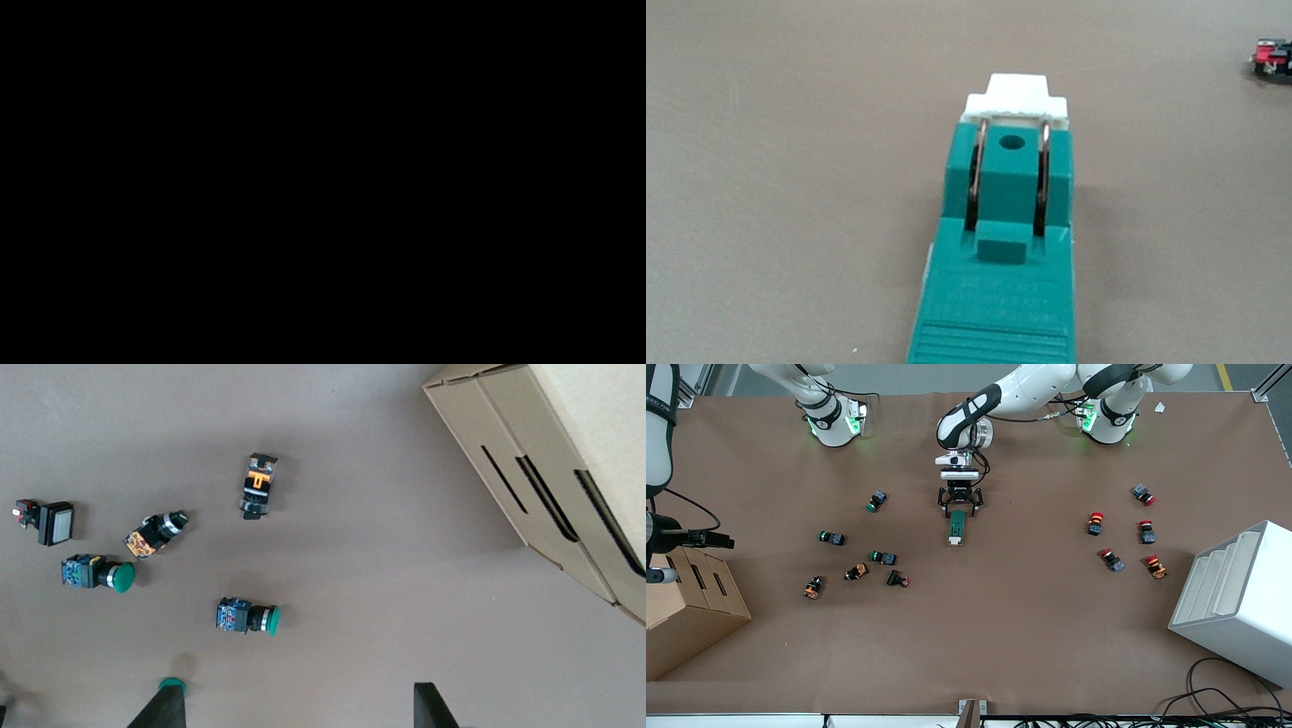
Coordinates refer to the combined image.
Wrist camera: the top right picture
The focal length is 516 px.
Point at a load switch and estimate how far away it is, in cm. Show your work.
Location: (993, 317)
Edge pixels: (924, 273), (1073, 281)
Apparent size = √((1073 − 924)² + (281 − 273)²) = 149 px
True size ≈ 4.3 cm
Distance = focal length × true size / apparent size = 516 × 4.3 / 149 = 14.9 cm
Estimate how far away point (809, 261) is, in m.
0.192
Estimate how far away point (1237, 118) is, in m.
0.285
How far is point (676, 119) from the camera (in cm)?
25.9
